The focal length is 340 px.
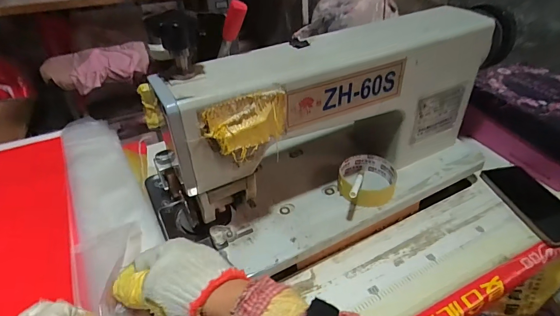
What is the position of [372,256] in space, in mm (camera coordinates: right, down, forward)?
(128, 136, 473)

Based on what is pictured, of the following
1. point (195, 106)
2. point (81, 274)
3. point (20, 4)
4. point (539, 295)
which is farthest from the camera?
point (20, 4)

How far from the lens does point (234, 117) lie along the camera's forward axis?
0.333 meters

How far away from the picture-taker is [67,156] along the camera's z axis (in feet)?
1.846

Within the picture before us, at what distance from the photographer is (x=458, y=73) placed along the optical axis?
480 mm

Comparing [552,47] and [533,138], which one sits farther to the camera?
[552,47]

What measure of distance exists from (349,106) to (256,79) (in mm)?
128

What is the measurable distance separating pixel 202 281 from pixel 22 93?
198.9 centimetres

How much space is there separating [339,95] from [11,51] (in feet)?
6.842

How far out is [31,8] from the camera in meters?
1.524

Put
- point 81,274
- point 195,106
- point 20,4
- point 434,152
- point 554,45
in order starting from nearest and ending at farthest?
point 195,106
point 81,274
point 434,152
point 554,45
point 20,4

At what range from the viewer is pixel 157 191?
0.504 metres

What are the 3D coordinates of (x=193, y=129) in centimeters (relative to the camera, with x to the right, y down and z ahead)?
(-8.2, -2.7, 32.4)

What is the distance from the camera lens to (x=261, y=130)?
34.7 centimetres

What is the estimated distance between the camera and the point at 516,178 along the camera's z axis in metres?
0.614

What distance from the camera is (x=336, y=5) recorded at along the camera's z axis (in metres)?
1.406

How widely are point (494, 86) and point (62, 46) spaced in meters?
1.911

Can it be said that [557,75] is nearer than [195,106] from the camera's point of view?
No

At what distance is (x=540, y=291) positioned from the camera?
63.0 centimetres

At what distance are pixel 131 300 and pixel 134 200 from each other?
0.229 meters

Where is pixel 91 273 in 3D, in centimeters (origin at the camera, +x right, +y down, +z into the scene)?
(-21.9, 13.4, 39.7)

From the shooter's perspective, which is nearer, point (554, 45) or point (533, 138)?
point (533, 138)

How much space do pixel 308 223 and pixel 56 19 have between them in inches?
70.86
